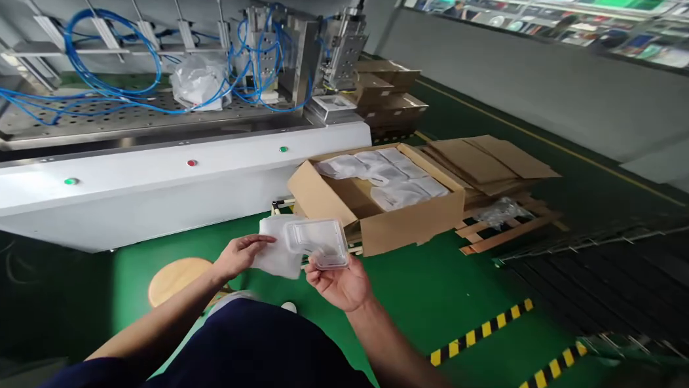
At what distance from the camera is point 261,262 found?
40.5 centimetres

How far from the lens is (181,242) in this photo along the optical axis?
1.269 metres

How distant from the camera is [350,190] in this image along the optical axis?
2.488 feet

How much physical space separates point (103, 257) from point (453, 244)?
2.876m

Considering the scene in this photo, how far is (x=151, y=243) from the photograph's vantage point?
1.184 meters

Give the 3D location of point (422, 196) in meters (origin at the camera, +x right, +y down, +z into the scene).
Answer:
(0.263, 0.011, 0.823)

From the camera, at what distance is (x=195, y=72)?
647 mm

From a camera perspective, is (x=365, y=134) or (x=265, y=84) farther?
(x=365, y=134)

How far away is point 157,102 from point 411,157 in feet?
3.721

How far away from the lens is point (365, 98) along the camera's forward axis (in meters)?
2.139

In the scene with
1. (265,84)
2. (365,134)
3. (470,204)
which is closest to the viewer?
(265,84)

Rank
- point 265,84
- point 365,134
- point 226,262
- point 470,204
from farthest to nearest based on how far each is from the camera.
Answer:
point 470,204, point 365,134, point 265,84, point 226,262

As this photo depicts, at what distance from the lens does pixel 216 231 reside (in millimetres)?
1410

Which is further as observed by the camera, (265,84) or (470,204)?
(470,204)

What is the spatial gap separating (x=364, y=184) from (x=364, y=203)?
152 millimetres

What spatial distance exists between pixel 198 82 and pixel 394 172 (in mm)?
892

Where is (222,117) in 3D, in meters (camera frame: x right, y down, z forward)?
(-0.483, -0.409, 0.737)

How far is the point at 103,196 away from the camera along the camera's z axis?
1.721ft

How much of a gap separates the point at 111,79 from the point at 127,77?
6.9 centimetres

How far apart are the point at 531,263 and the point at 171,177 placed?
2353mm

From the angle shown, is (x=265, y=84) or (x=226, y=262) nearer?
(x=226, y=262)

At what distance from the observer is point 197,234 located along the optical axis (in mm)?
1330

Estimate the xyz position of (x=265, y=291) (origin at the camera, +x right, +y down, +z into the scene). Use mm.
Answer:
(-510, 846, 1248)
